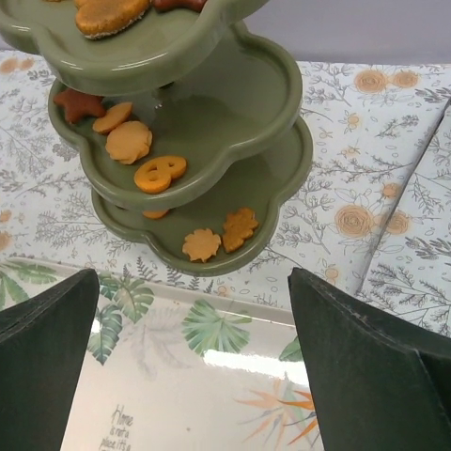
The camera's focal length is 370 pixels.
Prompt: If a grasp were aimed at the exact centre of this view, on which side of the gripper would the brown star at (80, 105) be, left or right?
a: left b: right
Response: a: left

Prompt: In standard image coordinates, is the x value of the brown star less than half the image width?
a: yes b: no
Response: a: yes

